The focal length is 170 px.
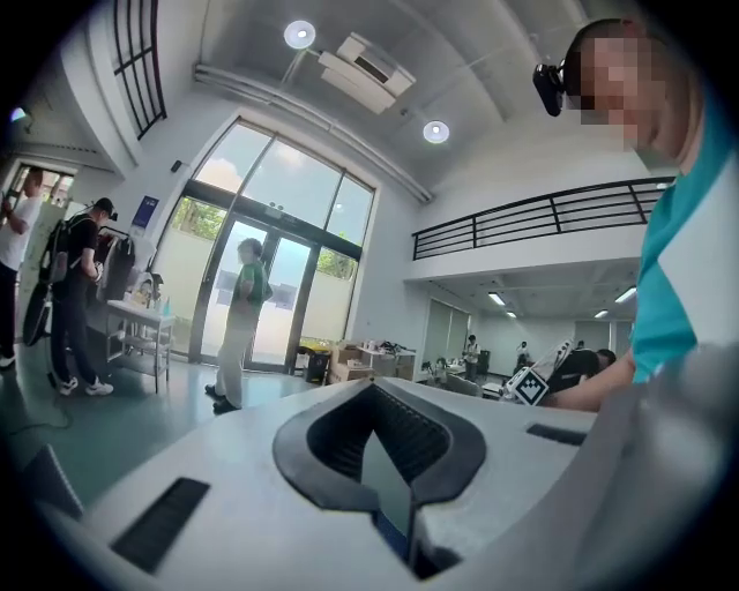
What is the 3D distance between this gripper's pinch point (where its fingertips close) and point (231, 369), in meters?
1.91

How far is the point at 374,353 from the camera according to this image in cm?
283.9

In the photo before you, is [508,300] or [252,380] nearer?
[252,380]

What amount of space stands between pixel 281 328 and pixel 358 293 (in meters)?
1.61

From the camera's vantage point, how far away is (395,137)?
12.514 ft

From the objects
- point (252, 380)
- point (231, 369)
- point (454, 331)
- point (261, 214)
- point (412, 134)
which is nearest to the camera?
point (231, 369)

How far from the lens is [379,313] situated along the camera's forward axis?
377.5cm

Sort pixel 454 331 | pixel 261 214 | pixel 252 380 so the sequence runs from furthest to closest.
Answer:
1. pixel 454 331
2. pixel 261 214
3. pixel 252 380

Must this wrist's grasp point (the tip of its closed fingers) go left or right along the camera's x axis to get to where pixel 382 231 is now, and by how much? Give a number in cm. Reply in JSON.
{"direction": "right", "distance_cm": 22.4}

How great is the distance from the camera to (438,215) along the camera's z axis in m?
4.11

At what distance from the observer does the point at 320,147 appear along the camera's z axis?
3051 mm

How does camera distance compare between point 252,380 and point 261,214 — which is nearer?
point 252,380

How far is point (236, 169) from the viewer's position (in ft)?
7.46

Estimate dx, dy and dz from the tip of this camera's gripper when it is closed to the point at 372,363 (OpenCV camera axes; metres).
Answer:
(-0.014, 1.169, 2.750)

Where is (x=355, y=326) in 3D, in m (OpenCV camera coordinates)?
(-0.351, 0.680, 3.405)

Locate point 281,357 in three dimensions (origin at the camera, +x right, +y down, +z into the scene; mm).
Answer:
(-1621, 1160, 2773)

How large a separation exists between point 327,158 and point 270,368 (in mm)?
4502

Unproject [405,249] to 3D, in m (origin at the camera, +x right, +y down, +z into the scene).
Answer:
(0.842, -1.074, 4.321)

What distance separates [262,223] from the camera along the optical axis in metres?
2.62

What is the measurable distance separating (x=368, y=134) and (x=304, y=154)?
1.81m

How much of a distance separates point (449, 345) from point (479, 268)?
12.732ft

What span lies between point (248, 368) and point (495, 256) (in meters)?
4.59

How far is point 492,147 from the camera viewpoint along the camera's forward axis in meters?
3.02

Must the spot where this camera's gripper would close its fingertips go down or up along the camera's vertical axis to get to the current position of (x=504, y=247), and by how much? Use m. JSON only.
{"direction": "up", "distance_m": 0.820}

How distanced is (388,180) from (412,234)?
1571 millimetres

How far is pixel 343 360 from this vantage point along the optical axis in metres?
2.77

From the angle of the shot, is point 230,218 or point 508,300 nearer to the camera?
point 230,218
